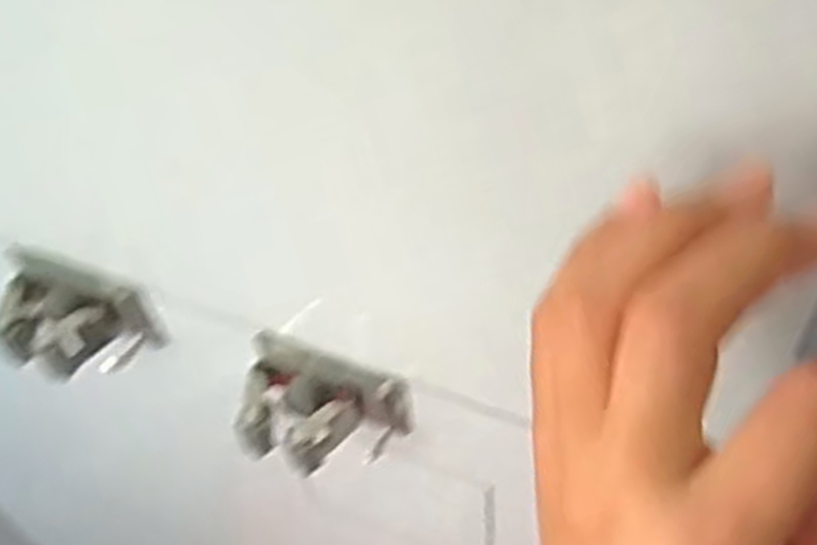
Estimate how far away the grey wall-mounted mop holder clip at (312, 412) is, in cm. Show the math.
Edges: (248, 371), (411, 431)
True size ≈ 8.2 cm
Apparent size = √((411 - 248)² + (431 - 371)²) = 174 px
Focal length ≈ 1020 px
Distance from the camera = focal length × true size / apparent size = 1020 × 8.2 / 174 = 48.1 cm
